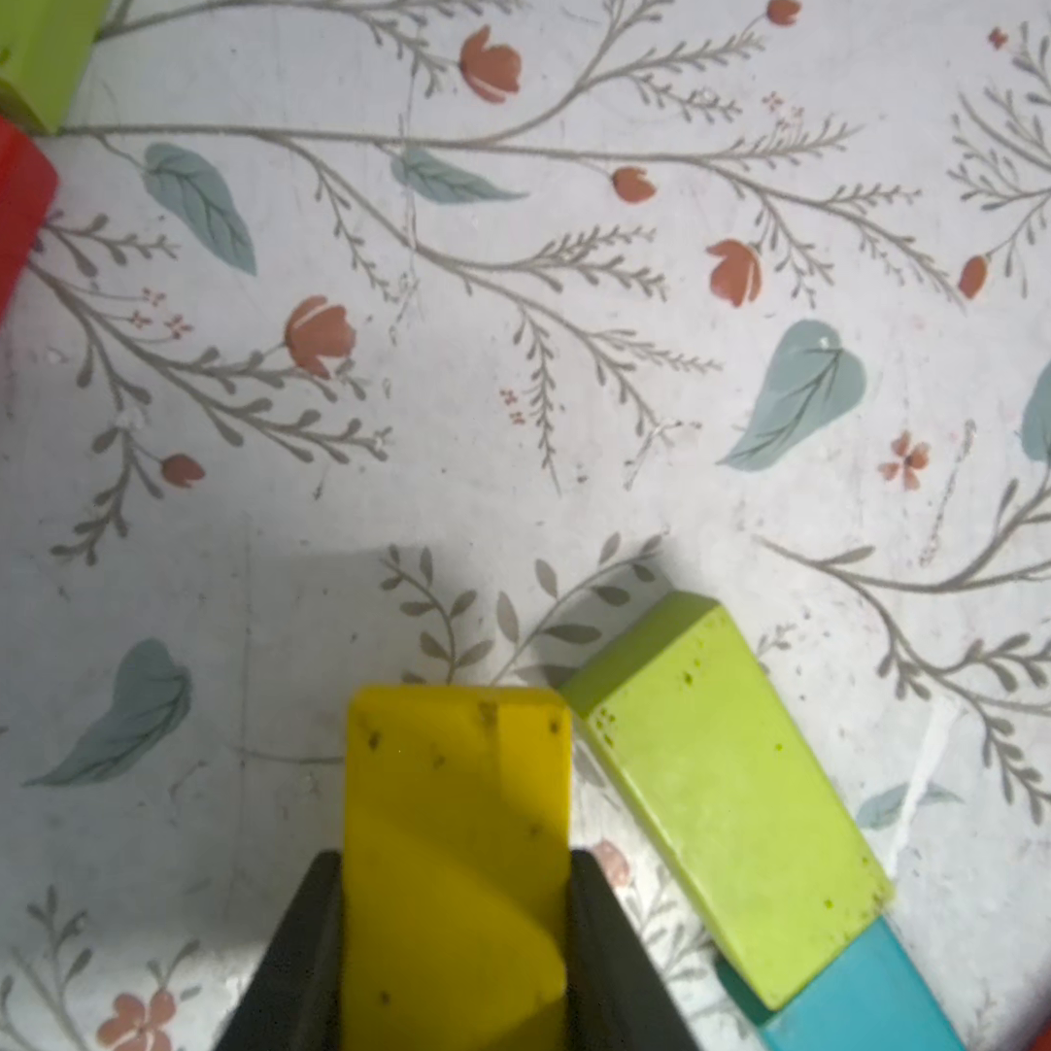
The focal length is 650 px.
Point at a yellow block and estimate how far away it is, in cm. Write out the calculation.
Position in the image: (456, 785)
Edge pixels: (343, 891), (565, 894)
Size in pixels = √((565 - 343)² + (894 - 891)²) = 222 px
True size ≈ 2.7 cm
Distance = focal length · true size / size in pixels = 650 · 2.7 / 222 = 7.9 cm
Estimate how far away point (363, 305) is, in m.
0.110
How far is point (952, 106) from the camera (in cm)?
12.8
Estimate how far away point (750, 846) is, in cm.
10.9
